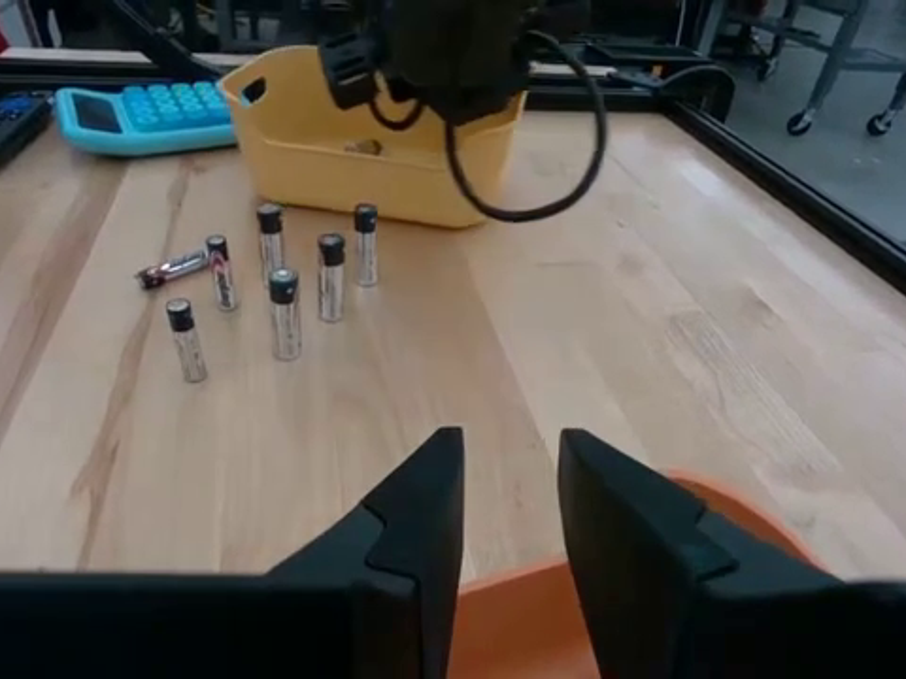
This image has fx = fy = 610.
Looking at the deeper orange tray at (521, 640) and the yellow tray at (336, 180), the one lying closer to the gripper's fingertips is the deeper orange tray.
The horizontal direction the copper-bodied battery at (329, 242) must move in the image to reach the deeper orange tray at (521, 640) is right.
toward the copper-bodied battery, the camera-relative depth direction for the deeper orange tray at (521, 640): farther
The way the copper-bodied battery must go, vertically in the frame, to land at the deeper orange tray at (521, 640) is down.
